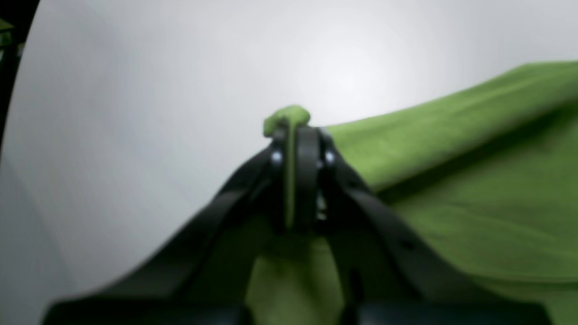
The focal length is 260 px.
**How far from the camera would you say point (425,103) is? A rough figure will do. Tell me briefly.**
Looks like 7 inches.

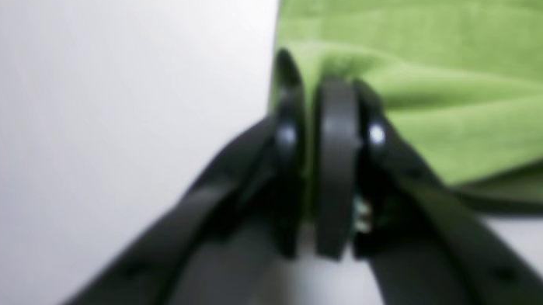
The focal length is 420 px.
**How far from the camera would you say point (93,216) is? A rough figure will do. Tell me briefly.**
Looks like 7 inches.

